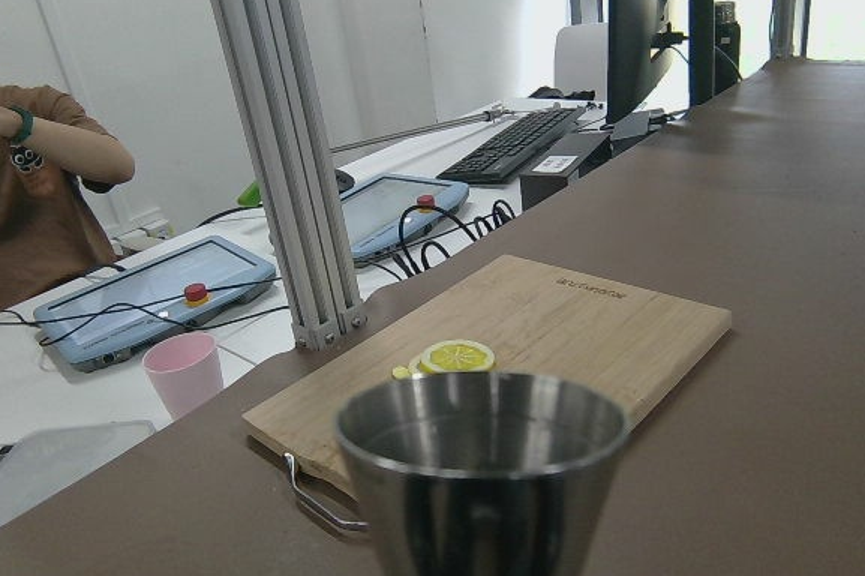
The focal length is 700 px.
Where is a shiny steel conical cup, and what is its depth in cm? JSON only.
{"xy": [468, 572], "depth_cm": 10.4}
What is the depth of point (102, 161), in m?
1.38
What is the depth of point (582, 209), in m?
0.85
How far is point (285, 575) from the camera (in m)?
0.41
